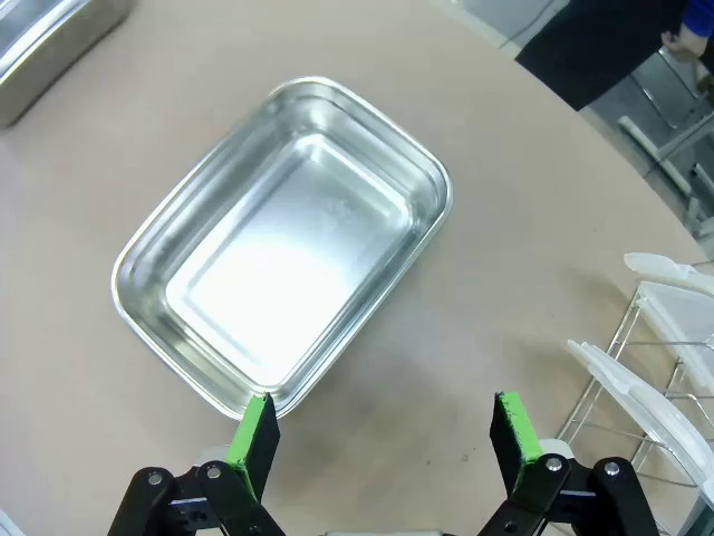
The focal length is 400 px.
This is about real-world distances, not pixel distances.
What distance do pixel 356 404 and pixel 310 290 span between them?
0.079 m

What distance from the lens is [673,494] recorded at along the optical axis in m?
0.262

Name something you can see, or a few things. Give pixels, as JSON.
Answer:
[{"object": "wire rack", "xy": [613, 344]}]

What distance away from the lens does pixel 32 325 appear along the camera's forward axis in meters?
0.236

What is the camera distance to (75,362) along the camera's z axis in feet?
0.776

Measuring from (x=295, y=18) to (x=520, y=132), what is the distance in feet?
0.712

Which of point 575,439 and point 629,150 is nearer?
point 575,439

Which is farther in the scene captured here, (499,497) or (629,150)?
(629,150)

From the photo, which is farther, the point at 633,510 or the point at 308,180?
the point at 308,180

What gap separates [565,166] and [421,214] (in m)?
0.145

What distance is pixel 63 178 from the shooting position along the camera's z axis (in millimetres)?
257

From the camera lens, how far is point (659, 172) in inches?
53.92

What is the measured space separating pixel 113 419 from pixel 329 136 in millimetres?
250

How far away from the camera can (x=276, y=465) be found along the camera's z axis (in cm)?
24.1

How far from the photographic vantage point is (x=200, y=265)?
10.07 inches

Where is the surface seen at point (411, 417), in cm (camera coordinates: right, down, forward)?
(3.5, 9.1, 25.5)

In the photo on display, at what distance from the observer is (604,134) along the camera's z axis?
1350 millimetres

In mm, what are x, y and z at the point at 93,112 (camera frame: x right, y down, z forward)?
(-221, -140, 268)
